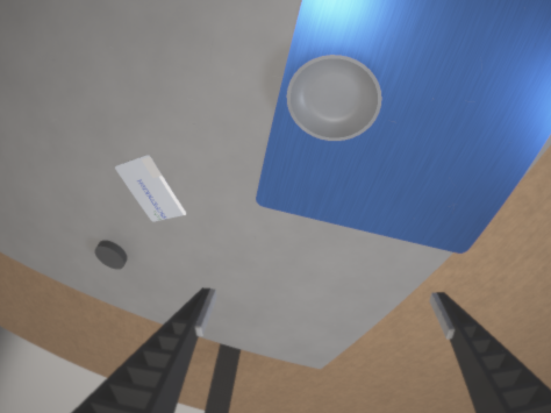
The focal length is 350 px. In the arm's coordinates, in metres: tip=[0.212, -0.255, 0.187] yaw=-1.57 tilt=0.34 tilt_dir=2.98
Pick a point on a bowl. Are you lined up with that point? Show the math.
Bowl: pixel (334, 98)
Where the gripper would land: (332, 93)
Offset right in the picture ≈ 0.001 m
Offset up in the picture ≈ -0.005 m
Picture right, in the arm's axes = (cos(yaw), sin(yaw)) = (cos(-1.57), sin(-1.57)) = (0.001, -1.000)
Picture up, in the arm's axes = (-sin(yaw), cos(yaw)) = (1.000, 0.001)
Move = offset right × picture right + offset up × picture up = 0.001 × (0.001, -1.000) + (-0.005) × (1.000, 0.001) = (-0.005, -0.001) m
New position = tip + move = (0.212, -0.255) + (-0.005, -0.001) = (0.207, -0.256) m
Distance to move = √((-0.005)² + (-0.001)²) = 0.005 m
Lined up (within 0.02 m)? 0.005 < 0.02, so yes
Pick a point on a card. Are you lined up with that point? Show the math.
Card: pixel (150, 189)
Where the gripper would land: (332, 93)
Offset right in the picture ≈ -0.195 m
Offset up in the picture ≈ -0.117 m
Picture right, in the arm's axes = (cos(yaw), sin(yaw)) = (cos(-1.57), sin(-1.57)) = (0.001, -1.000)
Picture up, in the arm's axes = (-sin(yaw), cos(yaw)) = (1.000, 0.001)
Move = offset right × picture right + offset up × picture up = -0.195 × (0.001, -1.000) + (-0.117) × (1.000, 0.001) = (-0.117, 0.195) m
New position = tip + move = (0.212, -0.255) + (-0.117, 0.195) = (0.095, -0.060) m
Distance to move = √((-0.117)² + 0.195²) = 0.227 m
Lined up (within 0.02 m)? 0.227 ≥ 0.02, so no
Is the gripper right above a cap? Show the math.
Cap: pixel (111, 254)
Where the gripper would land: (332, 93)
Offset right in the picture ≈ -0.291 m
Offset up in the picture ≈ -0.229 m
Picture right, in the arm's axes = (cos(yaw), sin(yaw)) = (cos(-1.57), sin(-1.57)) = (0.001, -1.000)
Picture up, in the arm's axes = (-sin(yaw), cos(yaw)) = (1.000, 0.001)
Move = offset right × picture right + offset up × picture up = -0.291 × (0.001, -1.000) + (-0.229) × (1.000, 0.001) = (-0.229, 0.291) m
New position = tip + move = (0.212, -0.255) + (-0.229, 0.291) = (-0.017, 0.036) m
Distance to move = √((-0.229)² + 0.291²) = 0.370 m
Lined up (within 0.02 m)? 0.370 ≥ 0.02, so no
